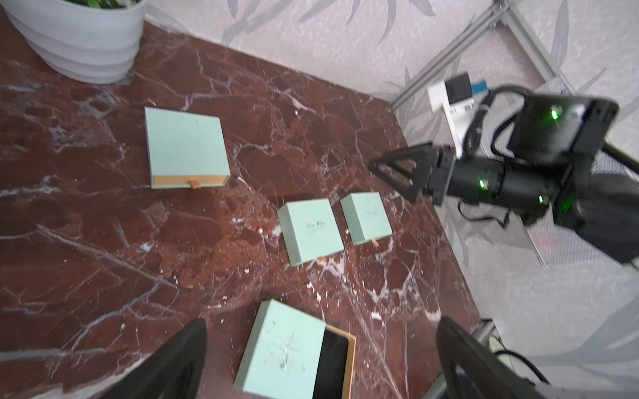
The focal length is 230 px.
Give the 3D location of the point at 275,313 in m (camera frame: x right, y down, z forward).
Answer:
(-0.056, 0.137, 0.297)

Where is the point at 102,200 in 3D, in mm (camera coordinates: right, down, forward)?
(-250, 1, 267)

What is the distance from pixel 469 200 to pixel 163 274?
1.269 ft

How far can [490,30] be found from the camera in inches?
25.36

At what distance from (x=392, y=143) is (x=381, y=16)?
31.2 centimetres

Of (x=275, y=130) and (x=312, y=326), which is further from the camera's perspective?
(x=275, y=130)

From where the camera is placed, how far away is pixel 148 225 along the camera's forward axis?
28.4cm

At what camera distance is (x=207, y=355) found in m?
0.269

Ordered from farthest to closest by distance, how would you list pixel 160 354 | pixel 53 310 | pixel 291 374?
pixel 291 374
pixel 53 310
pixel 160 354

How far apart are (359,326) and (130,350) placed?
1.046 ft

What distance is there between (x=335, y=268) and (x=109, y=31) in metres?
0.421

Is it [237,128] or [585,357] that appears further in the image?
[585,357]

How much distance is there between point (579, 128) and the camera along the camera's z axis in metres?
0.222

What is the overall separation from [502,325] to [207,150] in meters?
0.858

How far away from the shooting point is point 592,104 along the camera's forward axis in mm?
214

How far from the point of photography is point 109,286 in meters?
0.244

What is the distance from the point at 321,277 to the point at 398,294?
0.203 metres

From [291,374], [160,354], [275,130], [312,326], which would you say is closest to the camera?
[160,354]

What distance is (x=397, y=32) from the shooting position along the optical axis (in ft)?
1.999

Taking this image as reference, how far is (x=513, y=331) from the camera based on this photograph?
0.638m

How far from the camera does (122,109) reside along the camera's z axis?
31.5 cm

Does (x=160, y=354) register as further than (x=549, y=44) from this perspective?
No

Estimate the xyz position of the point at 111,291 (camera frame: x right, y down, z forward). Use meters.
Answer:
(-0.219, 0.091, 0.244)
